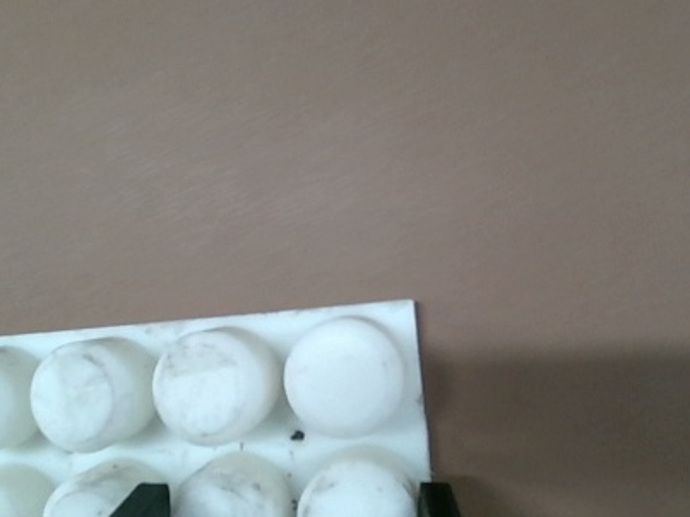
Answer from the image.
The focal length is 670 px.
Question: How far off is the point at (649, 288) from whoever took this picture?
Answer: 16.1 centimetres

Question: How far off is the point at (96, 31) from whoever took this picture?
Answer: 18.9 centimetres

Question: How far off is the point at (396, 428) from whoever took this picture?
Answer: 15.9 centimetres

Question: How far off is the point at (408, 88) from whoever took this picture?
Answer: 17.3 centimetres

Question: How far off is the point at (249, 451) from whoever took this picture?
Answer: 16.3 centimetres

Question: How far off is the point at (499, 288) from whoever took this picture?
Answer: 16.7 centimetres

